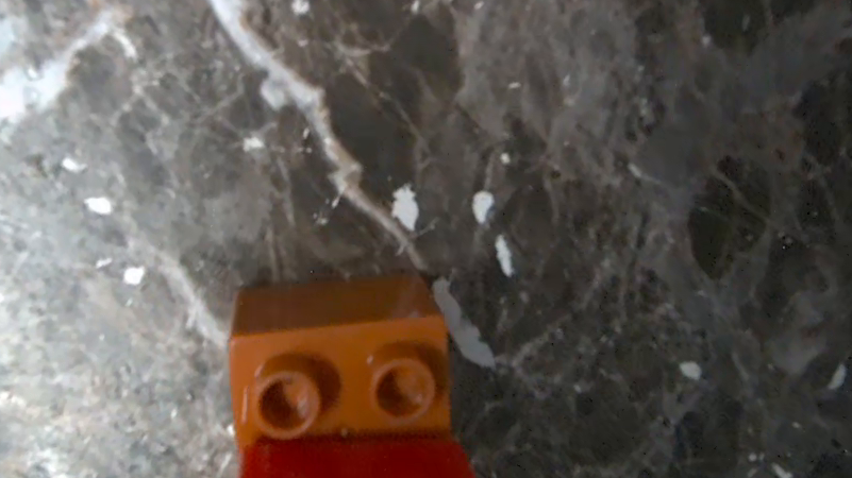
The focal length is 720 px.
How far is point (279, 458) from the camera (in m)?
0.098
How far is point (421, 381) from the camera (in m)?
0.101
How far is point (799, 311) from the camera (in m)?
0.131
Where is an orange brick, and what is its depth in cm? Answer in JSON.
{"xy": [340, 353], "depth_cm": 10.2}
